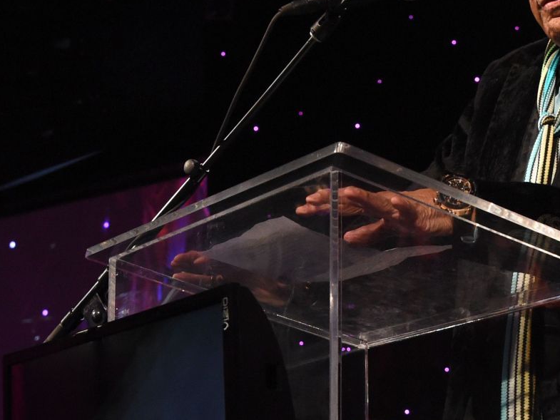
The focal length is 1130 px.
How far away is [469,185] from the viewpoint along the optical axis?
3.71 feet

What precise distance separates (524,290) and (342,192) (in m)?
0.31

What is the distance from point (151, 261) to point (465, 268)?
0.38 metres

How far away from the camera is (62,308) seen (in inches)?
290

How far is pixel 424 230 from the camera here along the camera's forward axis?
1.09m

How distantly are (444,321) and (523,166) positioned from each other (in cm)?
38

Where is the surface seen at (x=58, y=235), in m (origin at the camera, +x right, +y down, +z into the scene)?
(-1.43, 0.18, 7.67)

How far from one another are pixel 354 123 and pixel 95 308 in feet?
11.6

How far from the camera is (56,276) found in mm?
7605

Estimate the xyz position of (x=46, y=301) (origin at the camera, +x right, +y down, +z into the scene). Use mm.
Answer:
(-1506, 606, 7624)

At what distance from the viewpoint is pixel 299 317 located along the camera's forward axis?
1.12 m

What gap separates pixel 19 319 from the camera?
7.92 metres

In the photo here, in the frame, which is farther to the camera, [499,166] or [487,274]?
[499,166]

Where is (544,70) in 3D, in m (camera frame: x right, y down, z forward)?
(0.39, -0.21, 1.65)

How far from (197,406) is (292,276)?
208 millimetres

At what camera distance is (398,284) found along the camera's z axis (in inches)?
45.6

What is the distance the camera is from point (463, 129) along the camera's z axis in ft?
5.95

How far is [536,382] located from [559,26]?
0.62 m

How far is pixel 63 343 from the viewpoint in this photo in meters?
1.22
